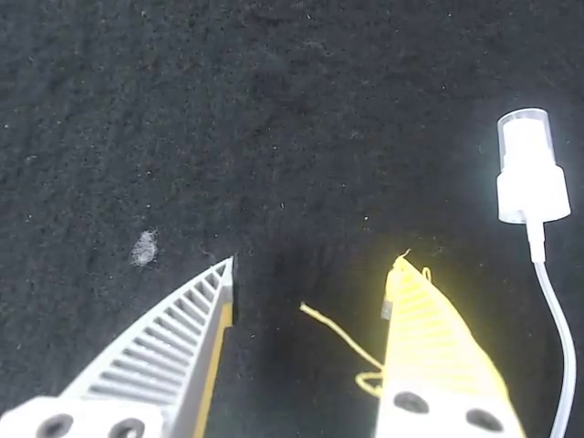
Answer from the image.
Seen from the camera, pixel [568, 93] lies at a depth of 180mm.
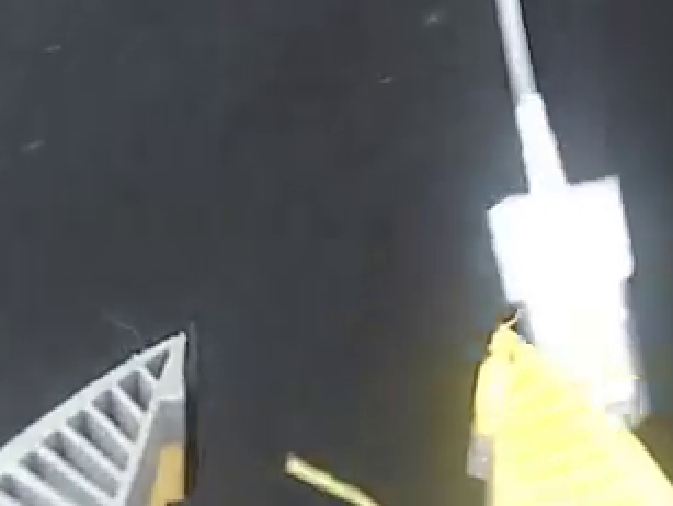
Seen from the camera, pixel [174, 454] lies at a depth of 117mm.
